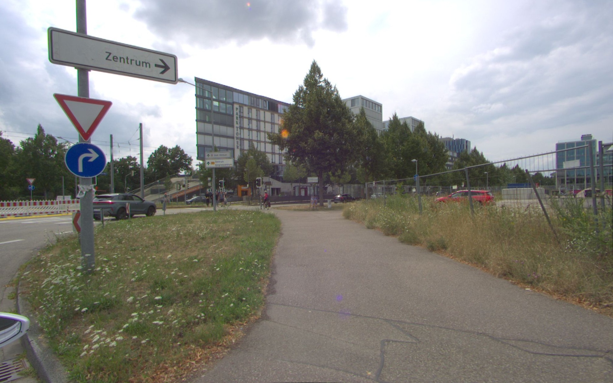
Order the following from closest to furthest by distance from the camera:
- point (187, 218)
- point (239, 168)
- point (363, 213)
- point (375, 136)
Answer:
point (363, 213) < point (187, 218) < point (375, 136) < point (239, 168)

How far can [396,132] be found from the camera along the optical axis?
47.7 metres

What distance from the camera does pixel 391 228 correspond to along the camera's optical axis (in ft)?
34.7

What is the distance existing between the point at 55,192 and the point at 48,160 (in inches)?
1337

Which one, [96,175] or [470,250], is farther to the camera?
[470,250]

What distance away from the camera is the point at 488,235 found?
20.6ft

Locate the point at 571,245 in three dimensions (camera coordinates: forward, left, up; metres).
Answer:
(5.47, -4.62, -0.81)

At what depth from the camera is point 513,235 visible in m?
6.16

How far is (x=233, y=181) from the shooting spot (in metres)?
67.9

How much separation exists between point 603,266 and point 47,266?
9120 millimetres

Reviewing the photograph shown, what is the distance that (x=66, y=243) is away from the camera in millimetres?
8339

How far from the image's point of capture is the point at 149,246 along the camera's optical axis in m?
8.01

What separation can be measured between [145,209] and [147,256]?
54.0 ft

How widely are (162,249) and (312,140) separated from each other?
25320 mm

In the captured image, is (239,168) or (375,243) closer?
(375,243)

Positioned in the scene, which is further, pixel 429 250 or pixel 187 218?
pixel 187 218

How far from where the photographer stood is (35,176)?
157ft

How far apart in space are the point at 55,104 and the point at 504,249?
7719 millimetres

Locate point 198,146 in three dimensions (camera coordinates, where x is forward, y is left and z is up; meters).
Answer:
(76.60, 26.47, 12.08)

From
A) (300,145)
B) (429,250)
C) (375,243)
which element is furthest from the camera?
(300,145)

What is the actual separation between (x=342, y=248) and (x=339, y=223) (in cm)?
649

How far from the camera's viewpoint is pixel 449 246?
22.8 ft

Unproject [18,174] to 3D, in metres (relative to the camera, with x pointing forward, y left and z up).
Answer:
(46.12, 42.47, 3.23)
